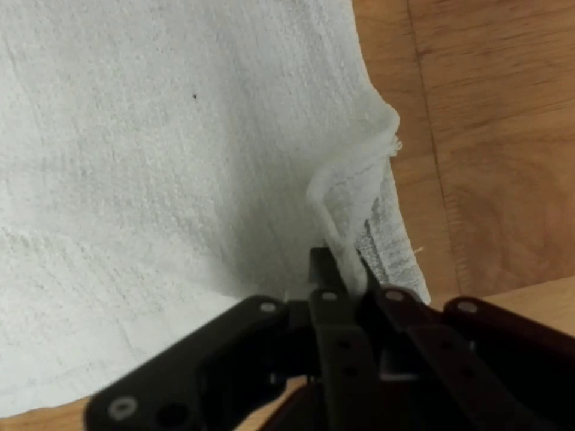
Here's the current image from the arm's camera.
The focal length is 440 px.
- depth of point (219, 170)
Reply in plain English.
- Depth: 19.8 cm.
- how far apart point (71, 259) and point (148, 70)
Reply in plain English.
- They're about 9.6 cm apart.
- I need the actual distance from point (219, 170) to point (160, 285), not the on-screen one. Reply in plain English.
- They're about 6.5 cm apart.
- From the viewpoint of this shot, is point (54, 265) under 35 cm away?
- yep
- Kindly provide the distance between point (54, 265) and point (493, 141). Reply in plain English.
- ~21.7 cm
- Say the depth of point (148, 70). Reply in plain English.
- 18.9 cm from the camera.
